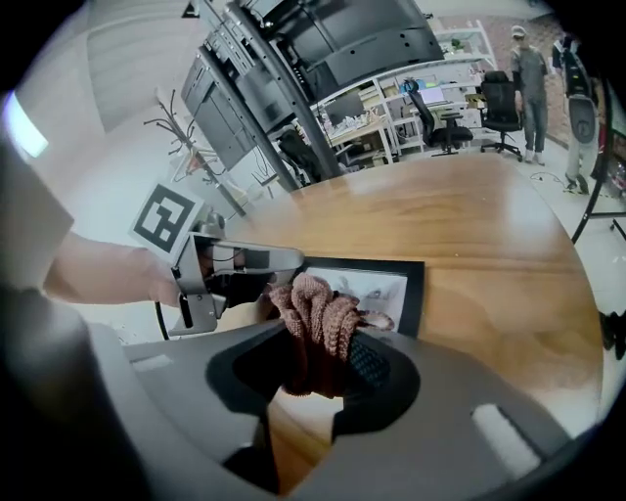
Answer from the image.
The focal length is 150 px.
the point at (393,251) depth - 16 cm
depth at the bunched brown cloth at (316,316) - 8 cm
